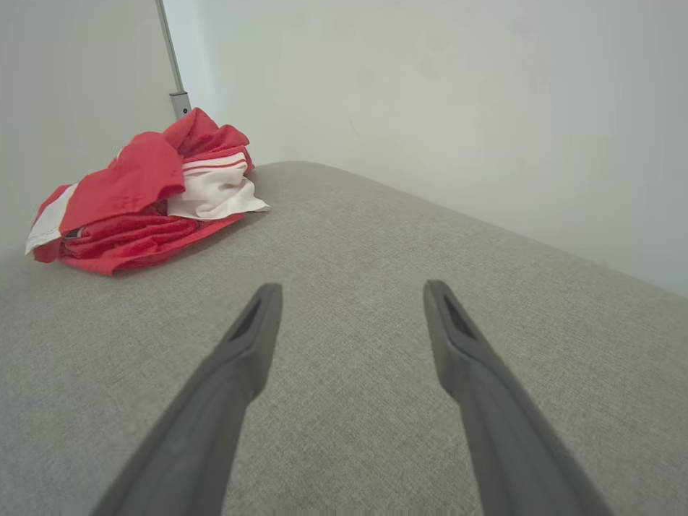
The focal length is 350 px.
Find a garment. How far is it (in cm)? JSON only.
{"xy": [103, 228], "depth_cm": 30.2}
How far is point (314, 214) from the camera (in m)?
0.37
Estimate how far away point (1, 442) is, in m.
0.19
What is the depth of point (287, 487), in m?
0.16
